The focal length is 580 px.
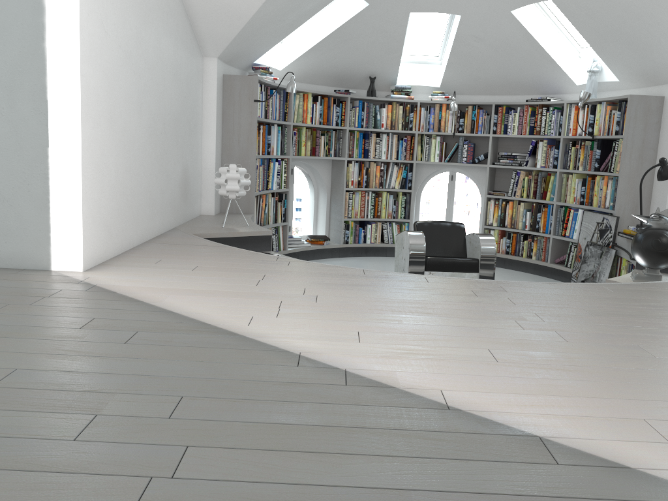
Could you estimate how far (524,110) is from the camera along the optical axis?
7010 millimetres

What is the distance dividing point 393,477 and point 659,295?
8.17ft

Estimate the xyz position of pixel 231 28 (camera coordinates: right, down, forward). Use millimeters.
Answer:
(-874, -1741, 4917)

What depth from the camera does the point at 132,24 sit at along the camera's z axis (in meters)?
3.53

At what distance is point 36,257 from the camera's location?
299 centimetres

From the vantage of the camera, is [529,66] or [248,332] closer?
[248,332]

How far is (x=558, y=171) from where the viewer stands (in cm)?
667

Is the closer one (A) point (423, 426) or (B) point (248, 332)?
(A) point (423, 426)

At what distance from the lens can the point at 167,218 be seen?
4.46 m

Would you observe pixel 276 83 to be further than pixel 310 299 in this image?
Yes

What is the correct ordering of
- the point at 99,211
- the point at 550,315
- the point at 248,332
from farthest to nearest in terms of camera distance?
1. the point at 99,211
2. the point at 550,315
3. the point at 248,332

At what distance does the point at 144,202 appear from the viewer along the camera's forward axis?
3915 millimetres

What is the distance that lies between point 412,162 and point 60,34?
524 centimetres

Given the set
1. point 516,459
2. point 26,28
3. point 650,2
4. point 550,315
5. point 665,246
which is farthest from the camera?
point 650,2

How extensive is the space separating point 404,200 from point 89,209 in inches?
200

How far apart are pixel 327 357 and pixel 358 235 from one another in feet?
18.4

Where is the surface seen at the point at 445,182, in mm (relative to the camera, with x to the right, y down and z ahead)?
(6157, -2813, 32011)

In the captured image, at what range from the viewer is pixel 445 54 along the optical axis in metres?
7.29

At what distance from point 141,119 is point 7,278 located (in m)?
1.41

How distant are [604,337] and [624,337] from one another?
89mm

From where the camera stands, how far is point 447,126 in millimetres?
7447

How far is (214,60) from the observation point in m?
5.38

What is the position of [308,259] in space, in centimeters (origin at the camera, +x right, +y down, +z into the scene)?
(-32, 32, 715)
